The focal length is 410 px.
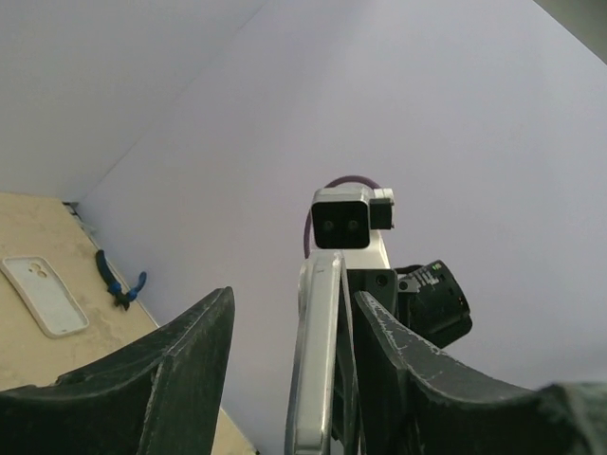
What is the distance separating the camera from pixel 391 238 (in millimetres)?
764

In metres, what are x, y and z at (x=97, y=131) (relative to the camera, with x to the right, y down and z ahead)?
(-0.400, -0.187, 0.796)

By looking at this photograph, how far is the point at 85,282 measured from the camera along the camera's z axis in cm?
74.6

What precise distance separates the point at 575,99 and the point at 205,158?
0.70m

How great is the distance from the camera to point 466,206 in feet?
2.40

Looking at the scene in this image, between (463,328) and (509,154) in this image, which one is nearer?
(463,328)

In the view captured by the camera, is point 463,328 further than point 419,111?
No

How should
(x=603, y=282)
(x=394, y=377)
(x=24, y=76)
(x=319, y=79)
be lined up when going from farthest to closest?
1. (x=319, y=79)
2. (x=603, y=282)
3. (x=24, y=76)
4. (x=394, y=377)

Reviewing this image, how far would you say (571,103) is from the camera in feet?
2.25

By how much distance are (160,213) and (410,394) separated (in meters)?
0.89

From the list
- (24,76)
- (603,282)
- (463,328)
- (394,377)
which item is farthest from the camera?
(603,282)

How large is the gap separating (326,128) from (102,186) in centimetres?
52.5

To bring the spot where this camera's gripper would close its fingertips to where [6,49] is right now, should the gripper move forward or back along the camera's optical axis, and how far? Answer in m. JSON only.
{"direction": "forward", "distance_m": 0.411}

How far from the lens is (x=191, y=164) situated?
0.87 metres

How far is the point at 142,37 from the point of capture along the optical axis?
69.9cm

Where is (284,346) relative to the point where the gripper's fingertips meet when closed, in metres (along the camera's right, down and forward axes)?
(-0.035, 0.214, 0.670)

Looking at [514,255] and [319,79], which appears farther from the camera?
[319,79]

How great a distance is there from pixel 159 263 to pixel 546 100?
2.687 ft

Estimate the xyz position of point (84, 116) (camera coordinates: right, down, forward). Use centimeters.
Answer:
(-39.8, -20.3, 74.8)

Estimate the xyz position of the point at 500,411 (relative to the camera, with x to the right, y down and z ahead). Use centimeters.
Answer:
(2.0, 1.9, 4.0)

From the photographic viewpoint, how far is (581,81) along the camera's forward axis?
68.4 cm

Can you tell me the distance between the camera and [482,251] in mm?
722

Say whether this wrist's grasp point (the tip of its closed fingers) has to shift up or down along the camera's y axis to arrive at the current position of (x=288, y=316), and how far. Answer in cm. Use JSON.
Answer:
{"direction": "down", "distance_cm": 15.2}

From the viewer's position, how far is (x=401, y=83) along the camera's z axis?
0.76 m

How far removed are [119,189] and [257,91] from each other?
0.38 metres

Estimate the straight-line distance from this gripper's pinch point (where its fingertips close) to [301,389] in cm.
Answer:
4.7

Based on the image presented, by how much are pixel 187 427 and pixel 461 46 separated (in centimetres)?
80.9
